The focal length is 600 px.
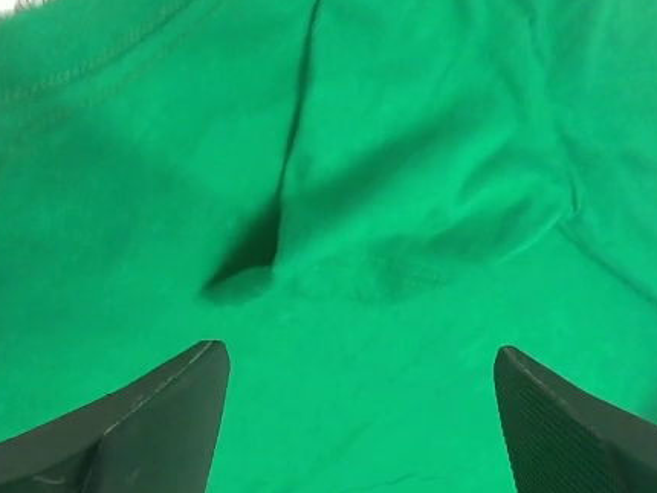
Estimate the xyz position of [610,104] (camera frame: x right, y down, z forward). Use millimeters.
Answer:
(143, -72, 300)

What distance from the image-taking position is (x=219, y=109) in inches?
7.81

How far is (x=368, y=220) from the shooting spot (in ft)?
0.780

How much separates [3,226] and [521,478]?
0.154 meters

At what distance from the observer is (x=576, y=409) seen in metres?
0.094

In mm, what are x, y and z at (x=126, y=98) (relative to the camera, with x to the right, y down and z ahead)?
(-59, -43, 182)

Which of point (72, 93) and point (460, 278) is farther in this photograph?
point (460, 278)

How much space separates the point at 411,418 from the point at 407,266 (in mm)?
102

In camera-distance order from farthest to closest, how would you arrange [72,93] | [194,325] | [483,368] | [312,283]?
[483,368], [312,283], [194,325], [72,93]

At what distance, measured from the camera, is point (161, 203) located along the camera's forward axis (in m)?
0.200

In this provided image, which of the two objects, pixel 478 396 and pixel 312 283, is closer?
pixel 312 283

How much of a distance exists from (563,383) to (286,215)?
0.133 meters

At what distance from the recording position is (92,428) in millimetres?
90

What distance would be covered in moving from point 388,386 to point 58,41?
0.699 feet

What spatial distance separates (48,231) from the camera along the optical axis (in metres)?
0.184

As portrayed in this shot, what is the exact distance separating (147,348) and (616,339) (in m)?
0.347

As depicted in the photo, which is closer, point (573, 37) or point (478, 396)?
point (573, 37)

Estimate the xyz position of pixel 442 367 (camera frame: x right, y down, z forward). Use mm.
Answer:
(62, 66, 321)

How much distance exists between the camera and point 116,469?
0.086 m

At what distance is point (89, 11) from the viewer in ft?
0.554

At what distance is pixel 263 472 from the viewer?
0.278 metres

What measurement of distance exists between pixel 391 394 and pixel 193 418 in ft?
0.655

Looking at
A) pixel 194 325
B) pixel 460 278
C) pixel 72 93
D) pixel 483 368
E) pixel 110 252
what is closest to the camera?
pixel 72 93
